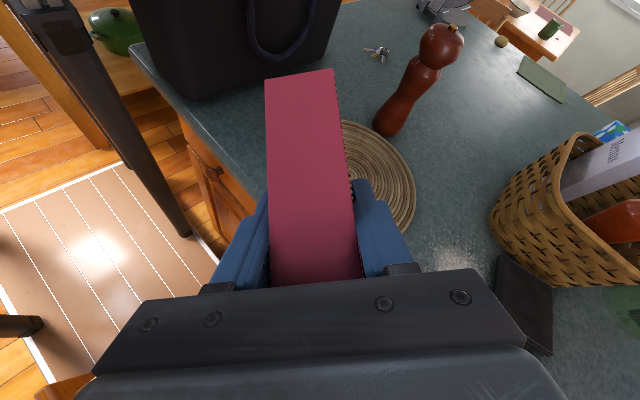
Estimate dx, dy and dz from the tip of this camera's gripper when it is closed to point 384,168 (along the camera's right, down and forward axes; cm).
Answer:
(11.3, -5.7, 26.2)

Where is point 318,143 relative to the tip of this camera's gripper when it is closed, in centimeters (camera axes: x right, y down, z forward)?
(0.1, -3.0, -3.4)

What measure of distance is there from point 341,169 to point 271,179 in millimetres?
34

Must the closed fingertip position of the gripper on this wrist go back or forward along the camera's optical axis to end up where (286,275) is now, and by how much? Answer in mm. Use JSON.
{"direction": "back", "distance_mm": 51}

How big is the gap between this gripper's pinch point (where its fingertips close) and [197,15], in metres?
0.288

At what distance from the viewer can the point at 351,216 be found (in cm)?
10.7

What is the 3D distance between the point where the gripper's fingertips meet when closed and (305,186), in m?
0.041

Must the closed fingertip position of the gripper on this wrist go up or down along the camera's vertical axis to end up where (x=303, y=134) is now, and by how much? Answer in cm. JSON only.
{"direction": "up", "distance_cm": 3.6}

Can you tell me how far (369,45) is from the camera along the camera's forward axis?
1.969 feet

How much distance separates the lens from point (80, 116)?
1.047 metres

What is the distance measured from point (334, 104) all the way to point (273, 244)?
0.077 meters

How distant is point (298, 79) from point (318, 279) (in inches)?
4.17

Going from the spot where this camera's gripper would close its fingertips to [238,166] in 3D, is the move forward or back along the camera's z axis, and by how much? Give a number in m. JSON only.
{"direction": "forward", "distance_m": 0.194}

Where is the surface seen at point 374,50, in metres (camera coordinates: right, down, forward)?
(0.134, -0.369, 0.591)

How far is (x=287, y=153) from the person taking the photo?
0.120 meters

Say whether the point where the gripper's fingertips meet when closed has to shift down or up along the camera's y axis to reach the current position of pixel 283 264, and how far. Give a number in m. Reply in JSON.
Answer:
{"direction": "down", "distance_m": 0.026}

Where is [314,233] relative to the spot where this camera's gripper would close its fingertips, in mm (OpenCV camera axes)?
(-1, 13, -47)

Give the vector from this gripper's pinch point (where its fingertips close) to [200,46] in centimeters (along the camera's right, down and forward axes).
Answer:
(-15.3, -20.1, 15.6)

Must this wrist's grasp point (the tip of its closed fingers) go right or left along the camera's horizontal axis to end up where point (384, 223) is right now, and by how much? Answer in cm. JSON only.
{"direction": "right", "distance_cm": 2.9}

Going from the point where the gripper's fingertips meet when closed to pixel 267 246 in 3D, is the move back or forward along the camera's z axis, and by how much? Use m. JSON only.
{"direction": "back", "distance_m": 0.048}
